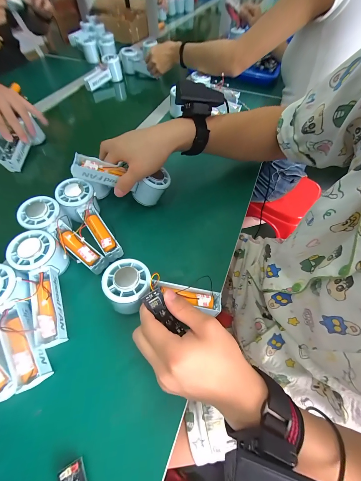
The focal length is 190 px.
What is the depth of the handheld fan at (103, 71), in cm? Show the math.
Edge pixels: (83, 80), (121, 66)
Real span ~ 12.8 cm
Apparent span = sqrt((121 - 83)**2 + (80 - 66)**2) = 40 px
Depth = focal length * real span / apparent span = 190 * 12.8 / 40 = 60.8 cm
